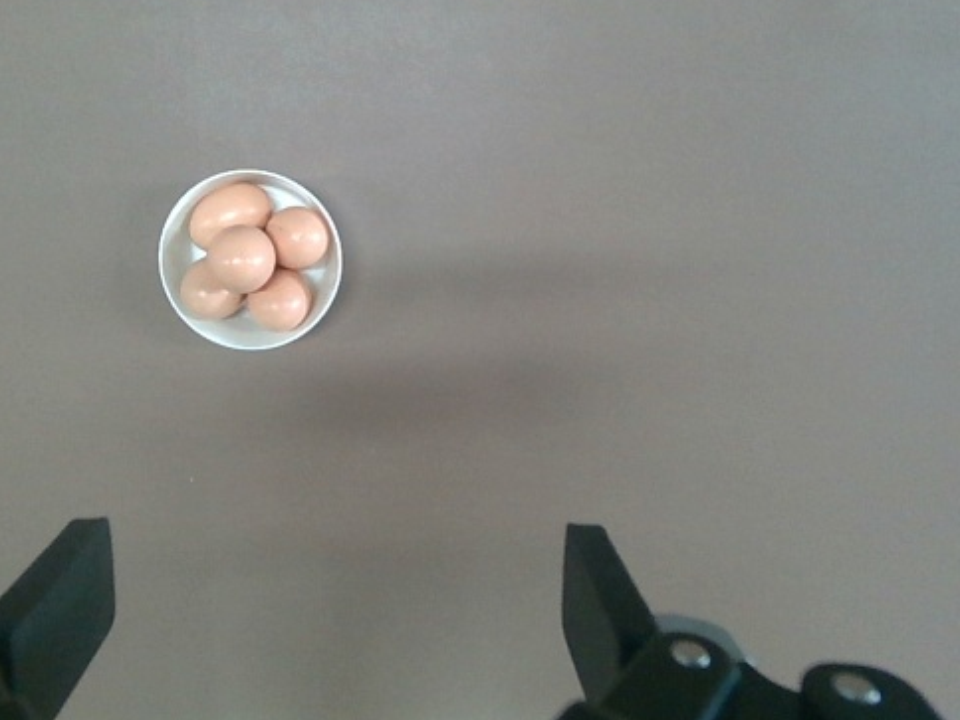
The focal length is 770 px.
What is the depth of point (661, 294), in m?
0.559
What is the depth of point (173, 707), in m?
0.599
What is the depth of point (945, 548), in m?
0.595
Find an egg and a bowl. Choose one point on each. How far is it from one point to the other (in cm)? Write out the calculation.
Egg: at (237, 205), depth ~ 50.6 cm
Bowl: at (240, 330), depth ~ 51.6 cm
Difference in the image plane ~ 8.3 cm
Depth difference = 51.6 - 50.6 = 1.0 cm
Straight-line distance = sqrt(difference in the image plane**2 + depth difference**2) = sqrt(8.3**2 + 1.0**2) = 8.4 cm
